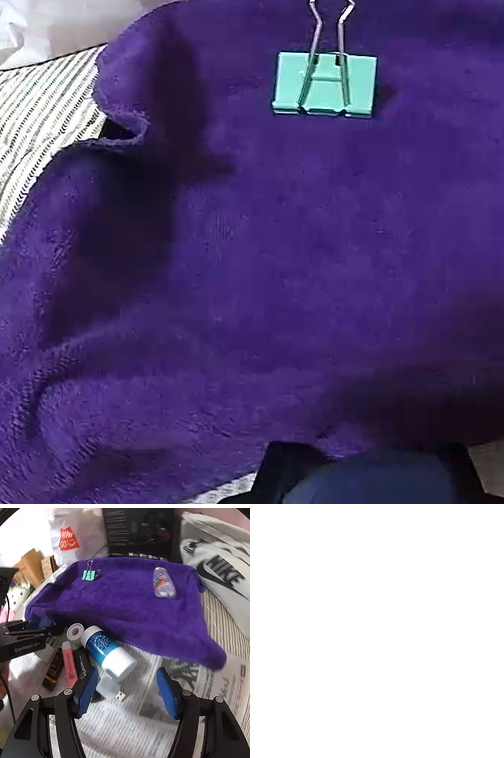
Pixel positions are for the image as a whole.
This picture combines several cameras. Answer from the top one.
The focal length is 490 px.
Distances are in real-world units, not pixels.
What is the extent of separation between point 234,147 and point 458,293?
0.10m

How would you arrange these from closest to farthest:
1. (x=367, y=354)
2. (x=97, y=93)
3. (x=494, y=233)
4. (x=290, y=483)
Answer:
(x=290, y=483) < (x=367, y=354) < (x=494, y=233) < (x=97, y=93)

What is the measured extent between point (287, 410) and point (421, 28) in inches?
8.18

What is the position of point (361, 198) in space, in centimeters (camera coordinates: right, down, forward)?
(3.8, -1.9, 16.8)

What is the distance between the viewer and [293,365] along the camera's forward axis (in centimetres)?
13.2

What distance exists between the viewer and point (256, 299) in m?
0.15

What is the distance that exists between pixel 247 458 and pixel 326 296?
0.06 metres

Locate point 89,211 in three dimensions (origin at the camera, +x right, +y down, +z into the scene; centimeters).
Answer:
(-4.9, -1.3, 14.0)

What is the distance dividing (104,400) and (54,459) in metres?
0.02

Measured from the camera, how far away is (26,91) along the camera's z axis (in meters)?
0.27

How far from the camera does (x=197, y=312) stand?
5.77 inches

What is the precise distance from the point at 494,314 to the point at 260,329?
0.234ft

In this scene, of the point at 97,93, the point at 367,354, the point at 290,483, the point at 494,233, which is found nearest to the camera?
the point at 290,483

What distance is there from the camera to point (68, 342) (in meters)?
0.11

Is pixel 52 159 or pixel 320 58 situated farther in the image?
pixel 320 58

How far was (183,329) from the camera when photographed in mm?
138

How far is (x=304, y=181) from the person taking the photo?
177 mm

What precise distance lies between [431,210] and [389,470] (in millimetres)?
100

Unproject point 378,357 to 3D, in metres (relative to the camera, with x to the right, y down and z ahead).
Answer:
(0.035, 0.030, 0.130)

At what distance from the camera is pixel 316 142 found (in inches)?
7.44

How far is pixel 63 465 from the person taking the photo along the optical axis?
97mm

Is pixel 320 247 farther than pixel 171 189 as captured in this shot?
No

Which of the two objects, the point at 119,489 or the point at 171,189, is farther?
the point at 171,189
